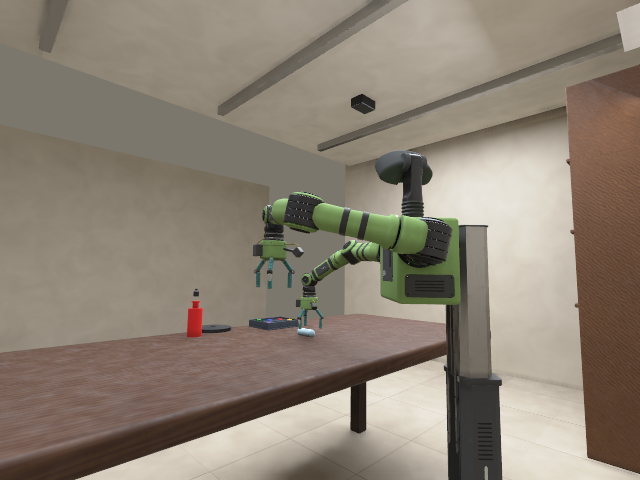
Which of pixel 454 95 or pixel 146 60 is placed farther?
pixel 454 95

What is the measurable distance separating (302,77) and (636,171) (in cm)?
271.4

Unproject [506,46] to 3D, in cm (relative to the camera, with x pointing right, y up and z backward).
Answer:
(154.7, 160.5, -286.2)

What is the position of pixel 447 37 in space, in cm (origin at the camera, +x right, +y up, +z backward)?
(102.1, 162.2, -276.3)

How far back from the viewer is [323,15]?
2547 millimetres

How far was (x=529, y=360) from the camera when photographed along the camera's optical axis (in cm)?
388.7

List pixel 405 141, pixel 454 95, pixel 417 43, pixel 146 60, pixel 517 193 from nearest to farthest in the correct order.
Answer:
pixel 417 43 → pixel 146 60 → pixel 454 95 → pixel 517 193 → pixel 405 141

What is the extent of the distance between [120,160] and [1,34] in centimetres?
327.5

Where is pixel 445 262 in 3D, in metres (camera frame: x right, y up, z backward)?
(0.322, -0.058, -0.886)

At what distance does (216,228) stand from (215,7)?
16.615ft

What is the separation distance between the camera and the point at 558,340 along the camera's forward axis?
12.173 ft

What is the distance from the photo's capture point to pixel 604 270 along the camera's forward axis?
2.222 m

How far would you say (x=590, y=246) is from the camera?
2283 millimetres

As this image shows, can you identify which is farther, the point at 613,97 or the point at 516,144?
the point at 516,144

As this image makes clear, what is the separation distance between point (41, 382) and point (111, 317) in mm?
5569

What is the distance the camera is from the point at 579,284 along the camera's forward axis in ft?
7.575

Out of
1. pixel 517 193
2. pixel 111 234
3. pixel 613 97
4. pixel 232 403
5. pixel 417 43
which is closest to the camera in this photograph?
pixel 232 403

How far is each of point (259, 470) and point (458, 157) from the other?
424.5cm

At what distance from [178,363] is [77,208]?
5.570m

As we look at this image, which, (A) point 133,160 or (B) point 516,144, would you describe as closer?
(B) point 516,144

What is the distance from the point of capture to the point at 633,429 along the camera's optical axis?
206.8 cm

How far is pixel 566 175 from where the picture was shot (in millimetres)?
3777

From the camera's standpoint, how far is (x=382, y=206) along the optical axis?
5.493 m
